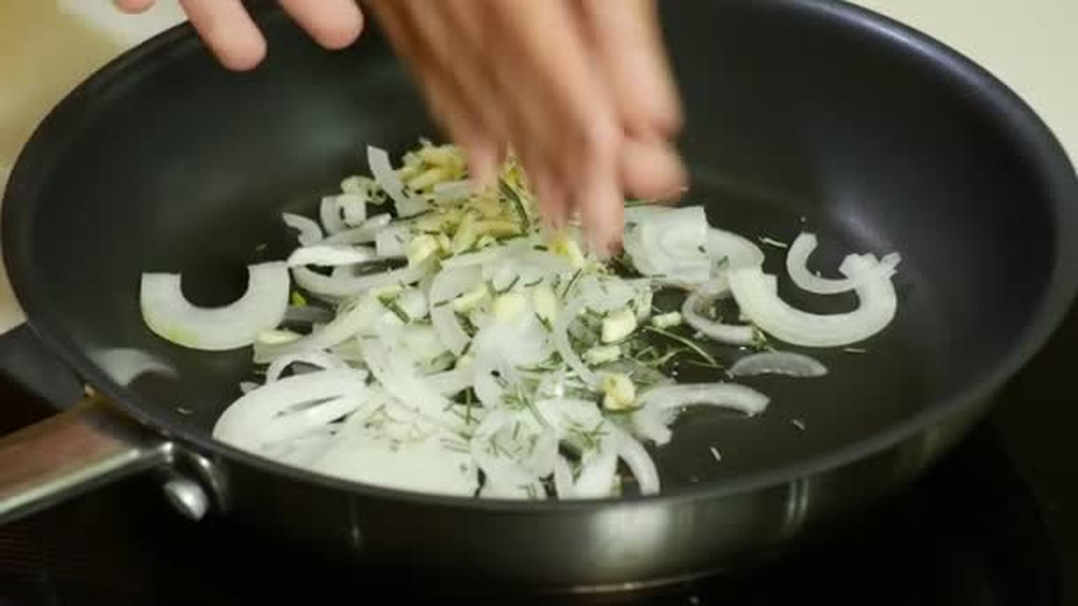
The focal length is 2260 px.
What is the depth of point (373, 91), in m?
0.691
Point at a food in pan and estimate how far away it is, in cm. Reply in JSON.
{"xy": [502, 337], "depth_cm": 60.5}
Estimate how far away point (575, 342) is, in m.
0.615
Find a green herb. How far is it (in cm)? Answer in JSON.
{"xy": [683, 342], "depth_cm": 62.0}
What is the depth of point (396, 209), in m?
0.666
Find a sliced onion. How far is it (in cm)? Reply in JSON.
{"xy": [816, 325], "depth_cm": 62.3}
